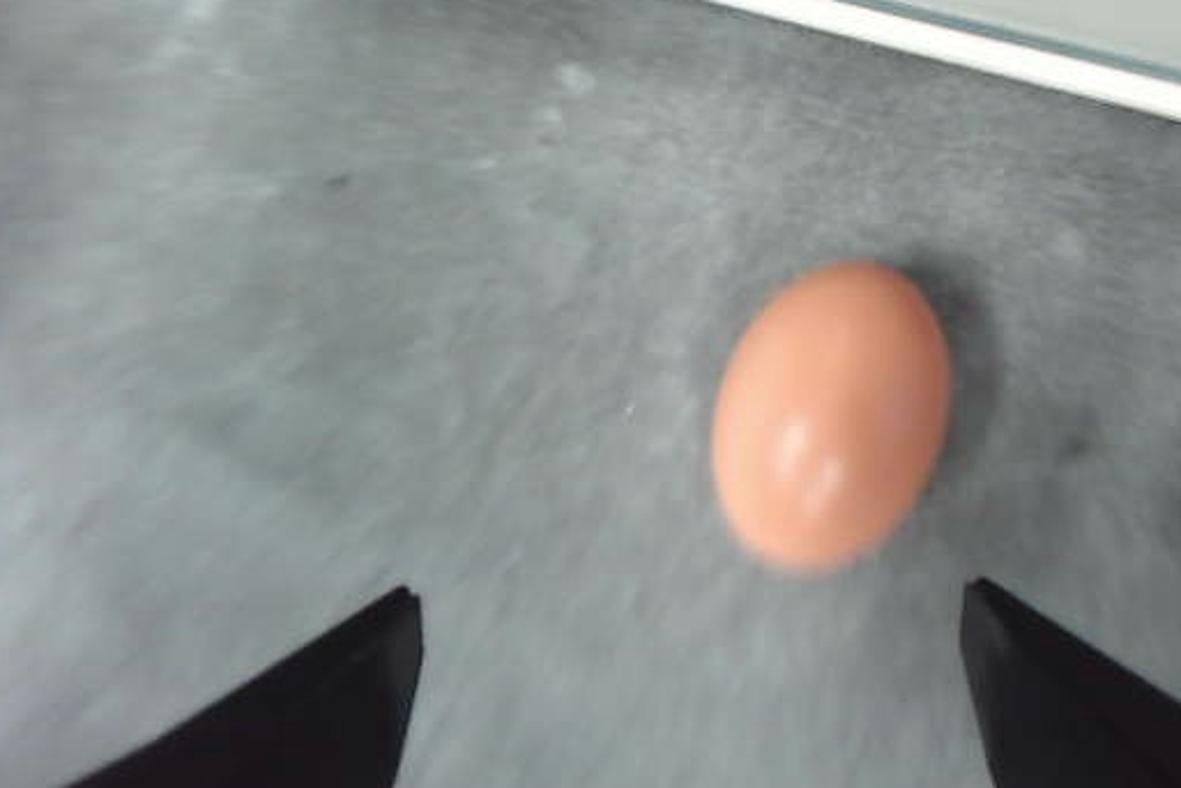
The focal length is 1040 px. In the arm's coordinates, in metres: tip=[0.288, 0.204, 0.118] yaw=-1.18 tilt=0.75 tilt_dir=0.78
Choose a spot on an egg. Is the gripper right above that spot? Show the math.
Egg: at (839, 381)
Where the gripper would land: (849, 655)
Gap right in the image ≈ 0.007 m
Gap up in the image ≈ 0.045 m
Image right, in the arm's axes = (cos(yaw), sin(yaw)) = (cos(-1.18), sin(-1.18)) = (0.381, -0.925)
Image up, in the arm's axes = (-sin(yaw), cos(yaw)) = (0.925, 0.381)
Move = gap right * image right + gap up * image up = 0.007 * (0.381, -0.925) + 0.045 * (0.925, 0.381) = (0.044, 0.011) m
New position = tip + move = (0.288, 0.204) + (0.044, 0.011) = (0.332, 0.215) m
Distance to move = sqrt(0.044^2 + 0.011^2) = 0.045 m
Lined up (within 0.02 m)? 0.045 >= 0.02, so no
